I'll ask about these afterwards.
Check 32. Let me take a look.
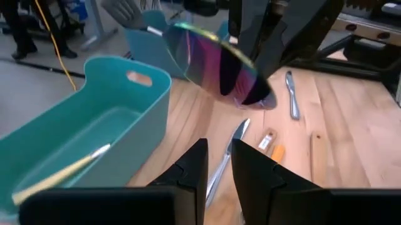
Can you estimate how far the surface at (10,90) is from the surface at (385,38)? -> 251.2cm
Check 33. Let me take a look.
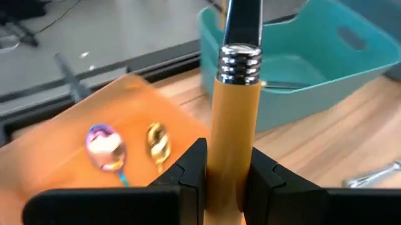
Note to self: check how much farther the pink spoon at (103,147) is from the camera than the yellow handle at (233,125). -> 17.8cm
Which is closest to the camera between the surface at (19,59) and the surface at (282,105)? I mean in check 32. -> the surface at (282,105)
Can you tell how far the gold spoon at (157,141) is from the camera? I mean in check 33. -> 26.7cm
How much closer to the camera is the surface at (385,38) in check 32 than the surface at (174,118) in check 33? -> 16.5cm
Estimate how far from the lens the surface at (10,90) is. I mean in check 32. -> 181.9cm
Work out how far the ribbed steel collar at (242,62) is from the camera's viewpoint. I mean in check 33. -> 6.4cm
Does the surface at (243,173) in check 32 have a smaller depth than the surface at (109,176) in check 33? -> yes
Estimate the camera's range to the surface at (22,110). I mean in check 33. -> 27.2cm
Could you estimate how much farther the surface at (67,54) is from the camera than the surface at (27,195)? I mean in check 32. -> 204.4cm
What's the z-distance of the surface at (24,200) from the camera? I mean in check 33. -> 21.8cm
